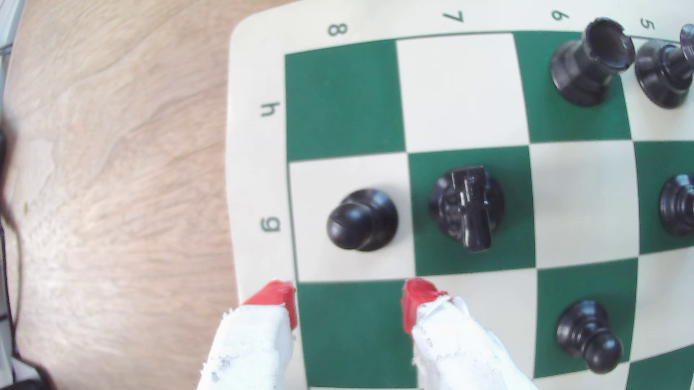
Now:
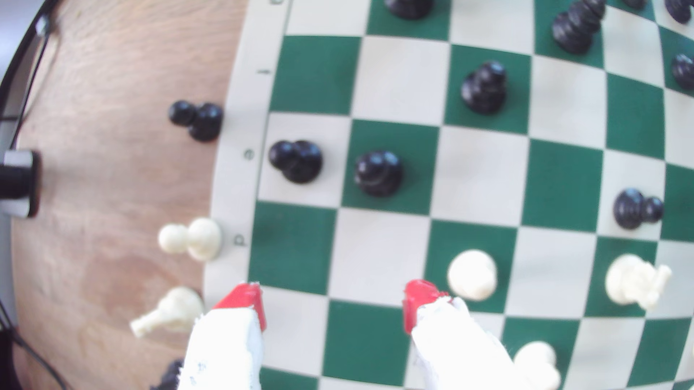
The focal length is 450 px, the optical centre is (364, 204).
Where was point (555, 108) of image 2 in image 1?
[661, 319]
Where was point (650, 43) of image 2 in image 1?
out of view
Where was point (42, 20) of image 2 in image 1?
out of view
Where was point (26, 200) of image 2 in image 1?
out of view
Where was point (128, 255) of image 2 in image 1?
out of view
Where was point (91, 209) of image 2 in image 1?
out of view
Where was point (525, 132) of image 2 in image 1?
[627, 359]
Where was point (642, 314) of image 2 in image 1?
out of view
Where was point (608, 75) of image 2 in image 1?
out of view
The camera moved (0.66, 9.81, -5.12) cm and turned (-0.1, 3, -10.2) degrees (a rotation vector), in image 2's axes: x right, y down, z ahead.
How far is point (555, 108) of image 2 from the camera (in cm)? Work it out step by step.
In image 1: (661, 319)
Lens distortion: too large to triangulate
Depth by eye ≈ 17.2 cm
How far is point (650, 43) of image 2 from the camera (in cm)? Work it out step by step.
In image 1: out of view, so can't triangulate
Depth by eye ≈ 16.3 cm
